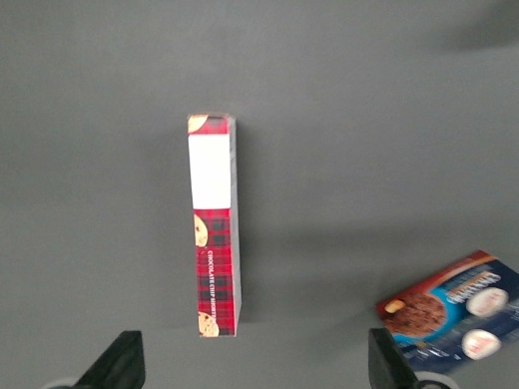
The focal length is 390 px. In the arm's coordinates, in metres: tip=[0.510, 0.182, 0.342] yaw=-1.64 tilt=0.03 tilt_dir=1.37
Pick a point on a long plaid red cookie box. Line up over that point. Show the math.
Long plaid red cookie box: at (211, 131)
Where the gripper would land: (276, 207)
Offset right in the picture ~ -0.061 m
Offset up in the picture ~ 0.091 m
Picture right, in the arm's axes = (cos(yaw), sin(yaw)) = (cos(-1.64), sin(-1.64)) = (-0.069, -0.998)
Picture up, in the arm's axes = (-sin(yaw), cos(yaw)) = (0.998, -0.069)
Move = offset right * picture right + offset up * picture up = -0.061 * (-0.069, -0.998) + 0.091 * (0.998, -0.069) = (0.095, 0.055) m
New position = tip + move = (0.510, 0.182) + (0.095, 0.055) = (0.605, 0.237) m
Distance to move = sqrt(0.095**2 + 0.055**2) = 0.110 m
Lined up to begin with (within 0.02 m)? 0.110 >= 0.02, so no
